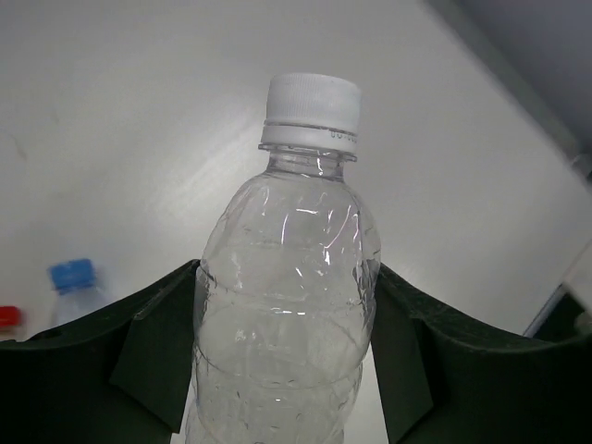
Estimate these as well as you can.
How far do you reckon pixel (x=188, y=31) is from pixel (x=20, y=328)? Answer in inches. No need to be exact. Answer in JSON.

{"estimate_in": 12}

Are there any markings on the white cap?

Yes, there is some small dark printing along the lower edge of the cap.

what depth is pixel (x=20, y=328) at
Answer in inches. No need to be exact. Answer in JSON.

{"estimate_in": 12}

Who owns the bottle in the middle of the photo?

I can't tell from the photo who owns it.

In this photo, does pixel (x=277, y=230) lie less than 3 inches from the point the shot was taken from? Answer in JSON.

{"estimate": false}

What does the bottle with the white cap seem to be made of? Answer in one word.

Plastic

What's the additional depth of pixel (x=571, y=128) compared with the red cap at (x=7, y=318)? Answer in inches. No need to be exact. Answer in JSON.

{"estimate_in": 6}

